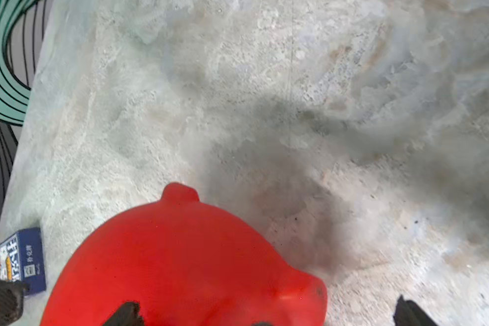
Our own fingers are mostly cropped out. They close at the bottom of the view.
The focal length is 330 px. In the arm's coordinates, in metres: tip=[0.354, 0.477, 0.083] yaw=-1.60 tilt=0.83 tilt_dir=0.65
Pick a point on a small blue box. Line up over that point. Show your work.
Small blue box: pixel (17, 260)
Going straight down, the gripper lands at: (350, 269)
Gap right in the image ≈ -0.324 m
Gap up in the image ≈ -0.033 m (as if seen from straight overhead; perspective puts the point's pixel above the landing spot)
Image right, in the arm's axes = (cos(yaw), sin(yaw)) = (cos(-1.60), sin(-1.60)) = (-0.029, -1.000)
Image up, in the arm's axes = (-sin(yaw), cos(yaw)) = (1.000, -0.029)
Move = gap right * image right + gap up * image up = -0.324 * (-0.029, -1.000) + (-0.033) * (1.000, -0.029) = (-0.024, 0.325) m
Goal = tip + move = (0.354, 0.477) + (-0.024, 0.325) = (0.330, 0.802) m
Length of the move = sqrt((-0.024)^2 + 0.325^2) = 0.326 m
Already lined up (within 0.02 m)? 0.326 >= 0.02, so no
